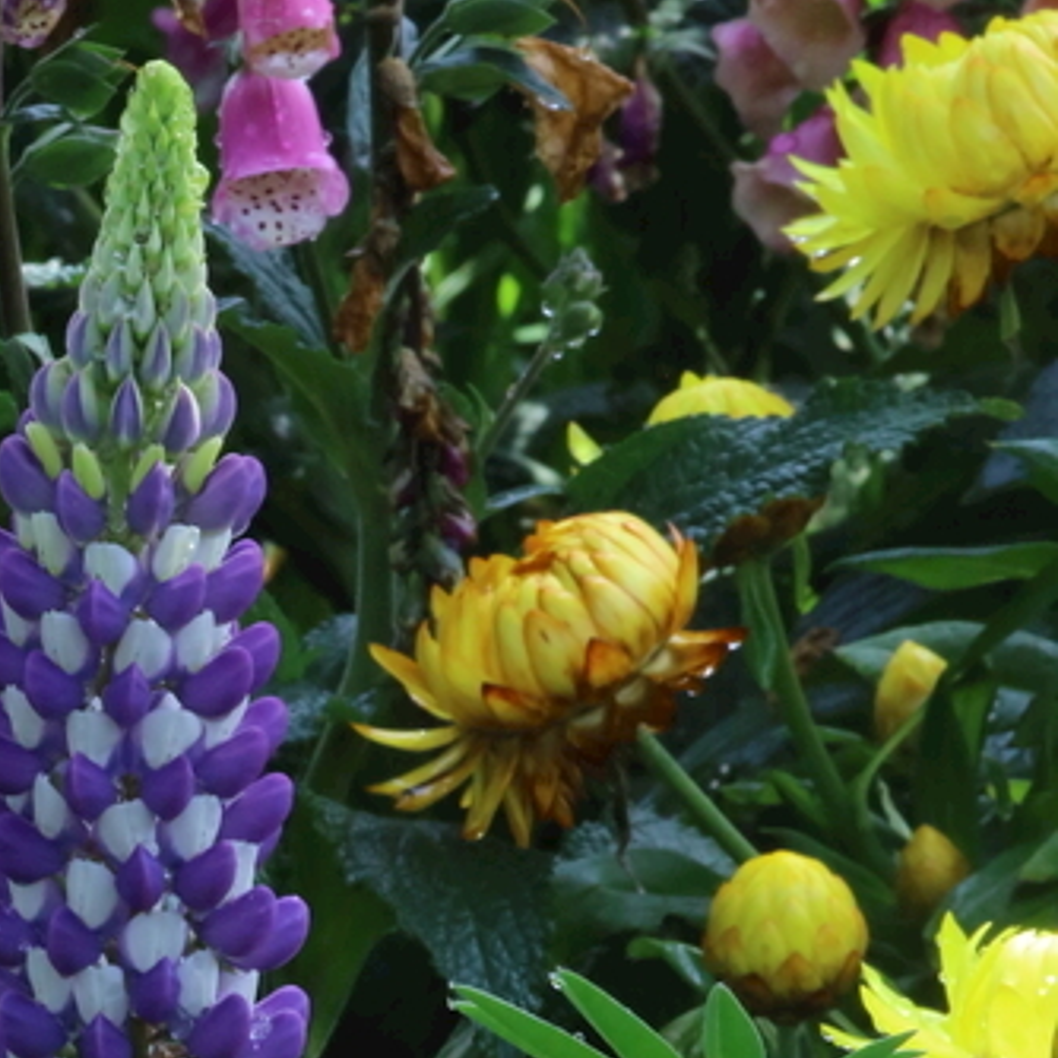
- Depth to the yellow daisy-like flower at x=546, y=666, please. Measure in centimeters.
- 88.9 centimeters
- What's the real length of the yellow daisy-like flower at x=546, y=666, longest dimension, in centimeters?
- 7.0 centimeters
